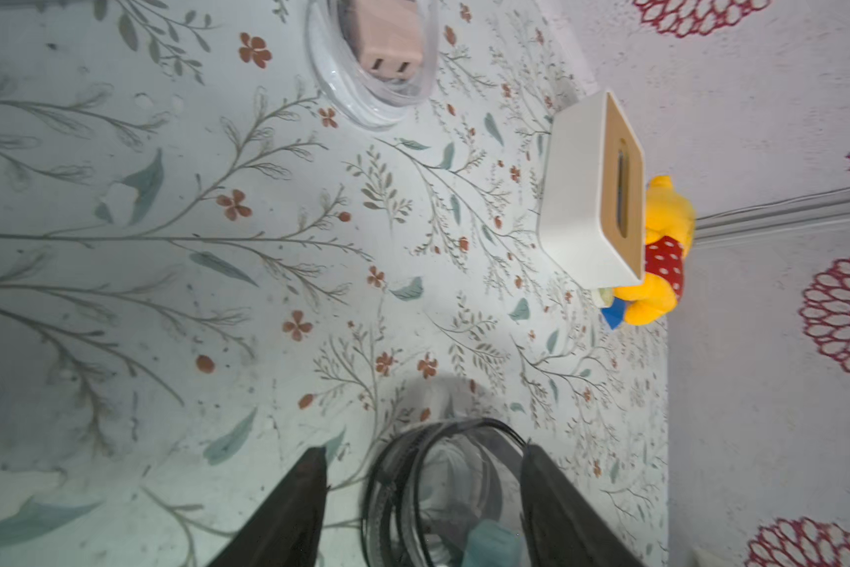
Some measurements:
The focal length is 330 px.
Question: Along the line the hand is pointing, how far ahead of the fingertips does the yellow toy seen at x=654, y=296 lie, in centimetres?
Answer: The fingertips would come level with the yellow toy seen at x=654, y=296 after a forward move of 31.0 cm.

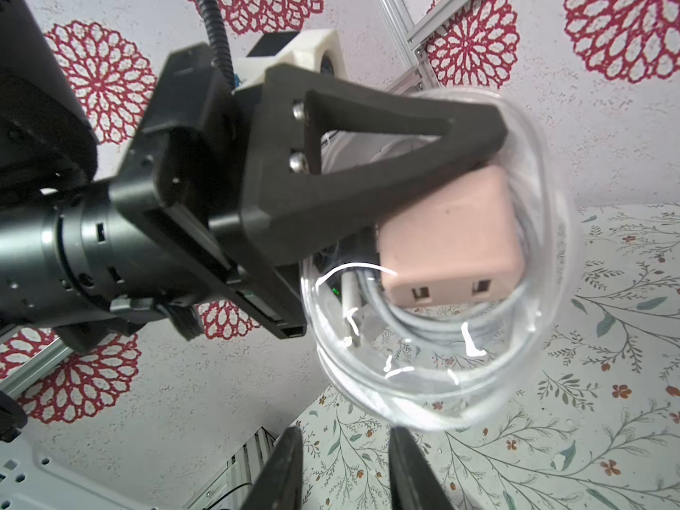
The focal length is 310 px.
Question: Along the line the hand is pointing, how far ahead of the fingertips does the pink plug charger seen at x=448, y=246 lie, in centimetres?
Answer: The fingertips would come level with the pink plug charger seen at x=448, y=246 after a forward move of 1.9 cm.

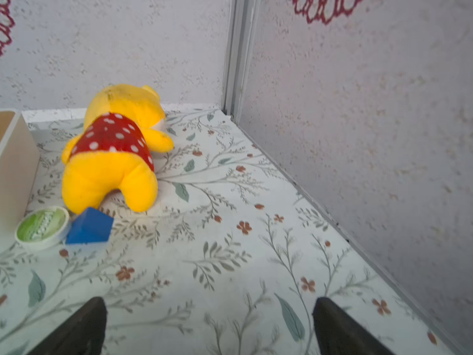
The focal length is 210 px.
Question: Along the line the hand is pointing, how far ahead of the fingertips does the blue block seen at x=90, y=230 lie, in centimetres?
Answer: The fingertips would come level with the blue block seen at x=90, y=230 after a forward move of 11.2 cm.

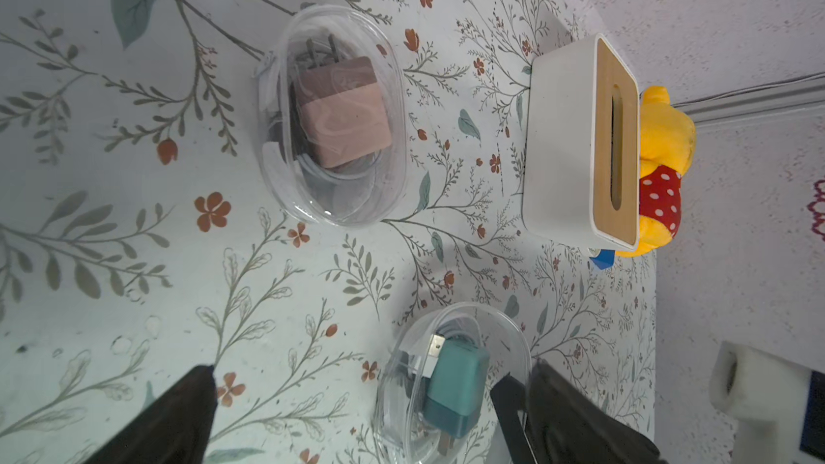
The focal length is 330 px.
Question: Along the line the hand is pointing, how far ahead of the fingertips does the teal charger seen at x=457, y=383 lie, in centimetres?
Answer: The fingertips would come level with the teal charger seen at x=457, y=383 after a forward move of 7.0 cm.

